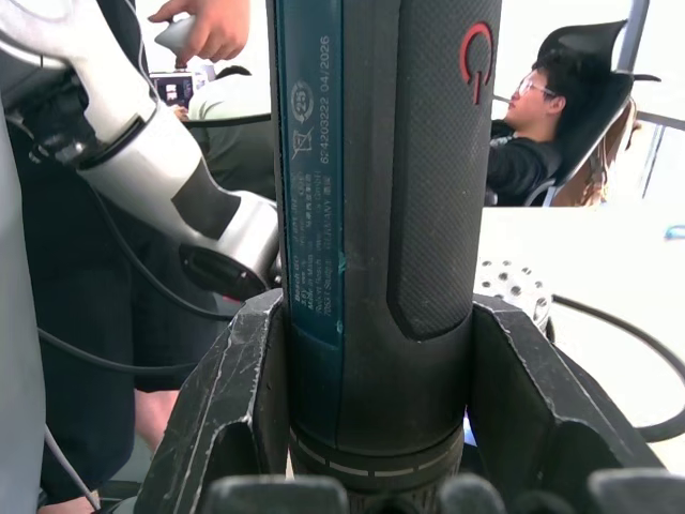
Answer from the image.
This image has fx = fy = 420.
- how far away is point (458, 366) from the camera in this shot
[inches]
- 3.0 in
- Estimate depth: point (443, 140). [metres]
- 0.061 m
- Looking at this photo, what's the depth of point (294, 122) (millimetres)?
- 64 mm
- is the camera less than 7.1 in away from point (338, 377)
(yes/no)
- yes
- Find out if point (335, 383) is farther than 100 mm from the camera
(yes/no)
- no
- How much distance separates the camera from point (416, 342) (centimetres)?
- 7.0 cm
